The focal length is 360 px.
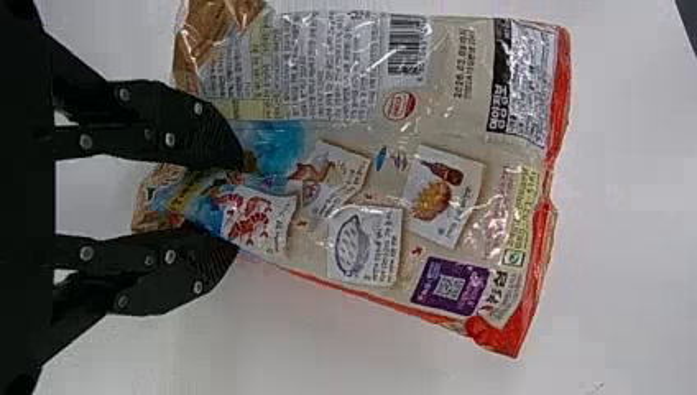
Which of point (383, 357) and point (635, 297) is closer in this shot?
point (383, 357)

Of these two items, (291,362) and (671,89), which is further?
(671,89)

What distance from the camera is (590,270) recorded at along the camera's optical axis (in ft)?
0.831

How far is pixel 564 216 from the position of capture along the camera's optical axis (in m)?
0.264

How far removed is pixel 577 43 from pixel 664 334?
0.856ft

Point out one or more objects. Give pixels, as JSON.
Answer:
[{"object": "barcode", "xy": [408, 46]}]

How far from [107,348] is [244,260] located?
72 millimetres

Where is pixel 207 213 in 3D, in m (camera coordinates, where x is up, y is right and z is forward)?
(-0.008, -0.064, 0.156)

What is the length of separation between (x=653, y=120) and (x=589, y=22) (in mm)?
117

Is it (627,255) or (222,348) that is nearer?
(222,348)

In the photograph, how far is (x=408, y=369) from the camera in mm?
197

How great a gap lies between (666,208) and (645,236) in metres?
0.041

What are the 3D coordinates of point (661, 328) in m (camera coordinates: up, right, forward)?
(-0.094, 0.219, 0.252)

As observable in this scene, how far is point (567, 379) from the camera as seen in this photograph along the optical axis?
0.724 ft

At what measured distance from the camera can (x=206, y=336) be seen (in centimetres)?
17.8

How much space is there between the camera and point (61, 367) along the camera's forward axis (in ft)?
0.531

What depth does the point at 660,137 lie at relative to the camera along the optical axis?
0.324 meters

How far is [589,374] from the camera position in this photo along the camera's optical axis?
0.226 m
